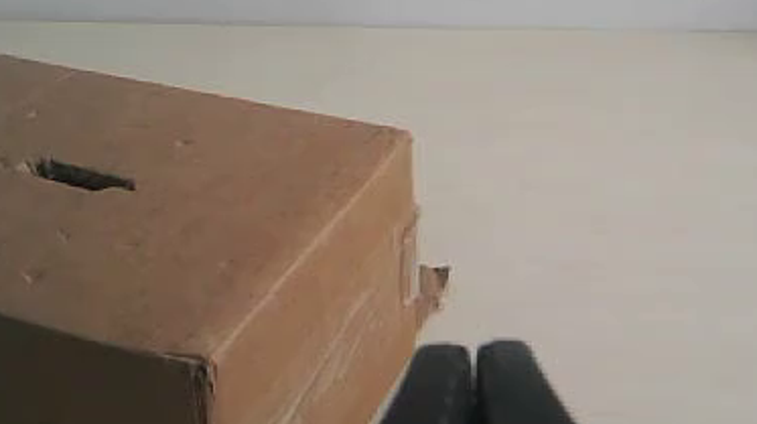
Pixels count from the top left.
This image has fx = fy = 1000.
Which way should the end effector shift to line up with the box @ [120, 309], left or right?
left
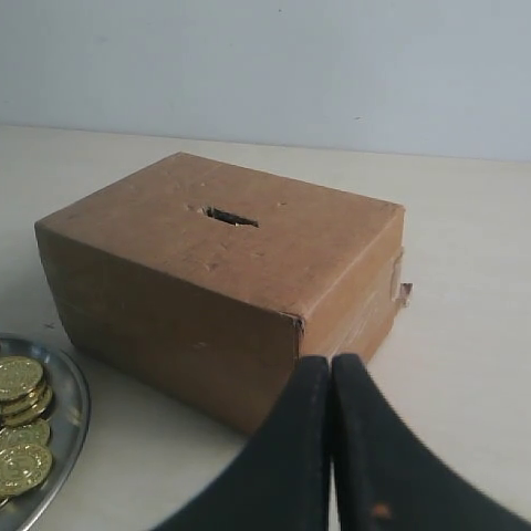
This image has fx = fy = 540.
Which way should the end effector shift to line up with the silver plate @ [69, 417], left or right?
left
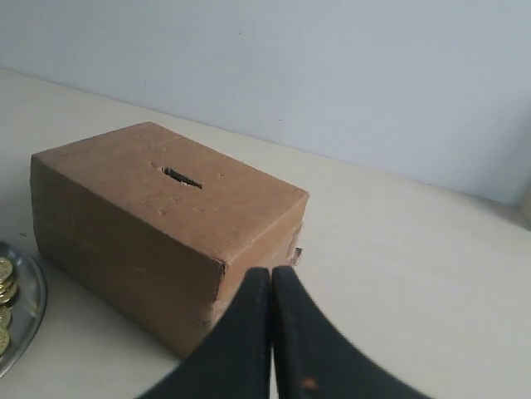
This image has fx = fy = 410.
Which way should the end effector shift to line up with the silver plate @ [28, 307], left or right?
left
